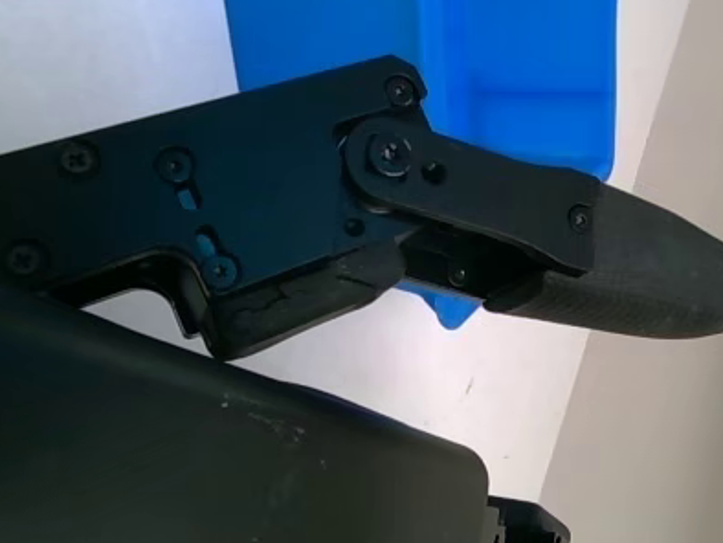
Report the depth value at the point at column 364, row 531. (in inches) 3.0 in or so.
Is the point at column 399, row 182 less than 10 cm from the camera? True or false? true
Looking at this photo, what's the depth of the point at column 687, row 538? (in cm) That's 70.5 cm.
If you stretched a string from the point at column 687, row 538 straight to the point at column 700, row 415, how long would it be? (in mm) Approximately 126 mm.
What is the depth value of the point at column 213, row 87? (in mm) I'd estimate 217 mm.
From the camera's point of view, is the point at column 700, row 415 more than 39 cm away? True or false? true
